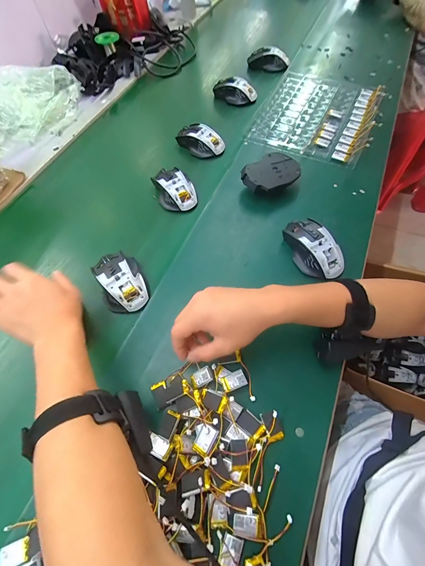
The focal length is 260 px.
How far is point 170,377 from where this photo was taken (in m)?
0.361

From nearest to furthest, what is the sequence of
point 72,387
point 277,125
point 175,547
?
point 72,387
point 175,547
point 277,125

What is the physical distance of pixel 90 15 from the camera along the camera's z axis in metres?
0.851

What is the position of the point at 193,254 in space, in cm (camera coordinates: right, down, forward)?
(-3.3, -5.1, 46.6)

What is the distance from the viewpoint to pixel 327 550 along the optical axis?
0.329 metres

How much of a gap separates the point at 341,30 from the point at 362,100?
16.43 inches

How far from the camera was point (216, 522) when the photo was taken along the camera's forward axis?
0.930 ft

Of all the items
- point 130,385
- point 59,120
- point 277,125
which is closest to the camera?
point 130,385

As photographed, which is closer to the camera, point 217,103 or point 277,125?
point 277,125

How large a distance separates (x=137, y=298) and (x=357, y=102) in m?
0.699

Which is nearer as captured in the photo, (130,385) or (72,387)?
(72,387)

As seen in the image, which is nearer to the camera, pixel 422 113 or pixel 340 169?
pixel 340 169

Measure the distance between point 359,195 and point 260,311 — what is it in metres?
0.386

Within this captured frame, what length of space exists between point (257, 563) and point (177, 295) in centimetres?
33.1

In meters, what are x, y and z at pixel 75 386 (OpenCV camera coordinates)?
(-0.126, 0.095, 0.242)

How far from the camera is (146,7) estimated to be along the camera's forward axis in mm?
885

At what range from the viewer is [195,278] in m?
0.453

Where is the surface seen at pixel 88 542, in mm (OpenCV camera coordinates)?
(-74, 154, 156)

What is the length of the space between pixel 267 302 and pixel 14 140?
0.736 metres

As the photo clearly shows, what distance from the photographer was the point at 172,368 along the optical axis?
0.371 m

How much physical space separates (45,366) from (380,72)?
1.020 meters

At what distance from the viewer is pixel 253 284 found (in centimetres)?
44.1

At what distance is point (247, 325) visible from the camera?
0.931 feet
